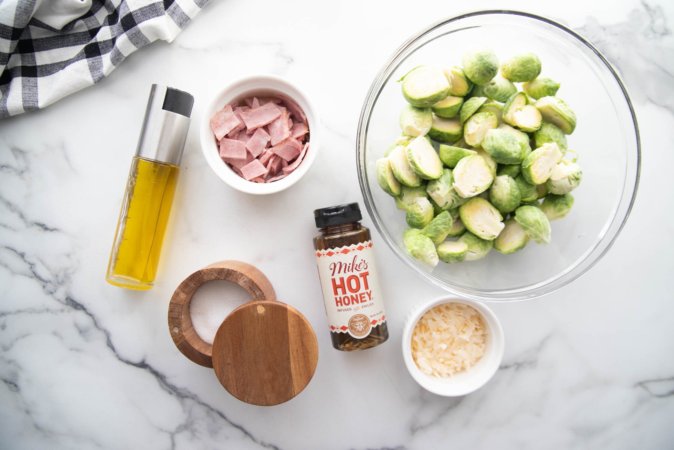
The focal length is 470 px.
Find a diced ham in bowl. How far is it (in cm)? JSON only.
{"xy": [261, 137], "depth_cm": 43.1}
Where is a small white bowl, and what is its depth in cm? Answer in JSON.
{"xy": [259, 90], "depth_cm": 43.7}
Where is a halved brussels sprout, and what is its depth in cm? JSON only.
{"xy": [425, 85], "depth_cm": 38.5}
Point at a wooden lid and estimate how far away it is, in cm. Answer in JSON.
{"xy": [265, 352], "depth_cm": 41.4}
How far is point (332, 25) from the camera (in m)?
0.470
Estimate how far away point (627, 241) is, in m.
0.485
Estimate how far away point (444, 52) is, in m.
0.436
